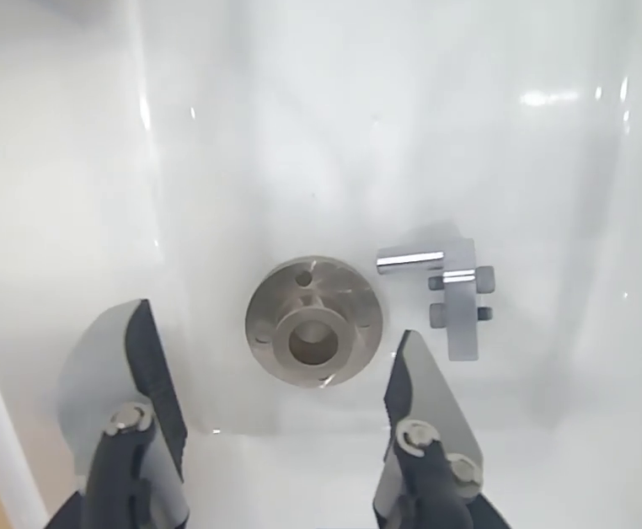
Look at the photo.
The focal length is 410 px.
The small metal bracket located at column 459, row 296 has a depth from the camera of 15 centimetres.
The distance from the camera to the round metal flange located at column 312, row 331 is 15 centimetres.
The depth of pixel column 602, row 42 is 15 centimetres.
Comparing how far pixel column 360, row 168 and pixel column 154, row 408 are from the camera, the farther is pixel column 360, row 168.
